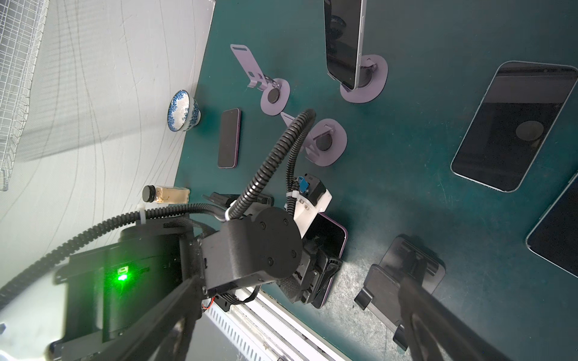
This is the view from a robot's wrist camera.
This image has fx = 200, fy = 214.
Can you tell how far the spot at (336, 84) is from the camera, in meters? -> Looks like 0.400 meters.
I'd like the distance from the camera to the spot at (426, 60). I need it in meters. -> It's roughly 0.319 meters from the lens.
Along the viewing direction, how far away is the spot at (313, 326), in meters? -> Close to 0.359 meters.
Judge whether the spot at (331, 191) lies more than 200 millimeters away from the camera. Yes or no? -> Yes.
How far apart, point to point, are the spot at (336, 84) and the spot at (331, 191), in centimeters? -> ~19.6 centimeters
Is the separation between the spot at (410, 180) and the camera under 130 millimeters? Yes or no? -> No.
